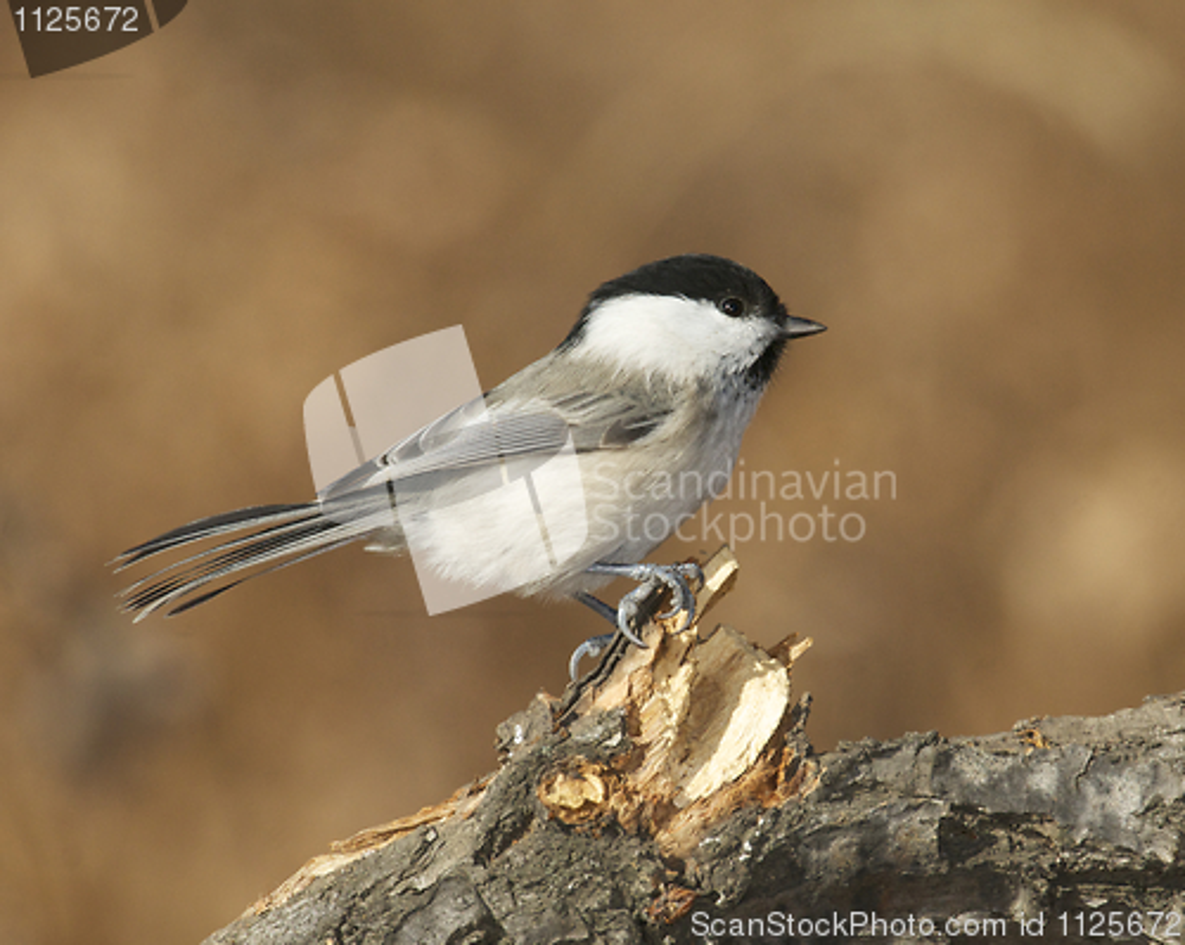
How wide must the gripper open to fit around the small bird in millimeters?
48
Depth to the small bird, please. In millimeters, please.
194
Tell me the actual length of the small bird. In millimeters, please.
120
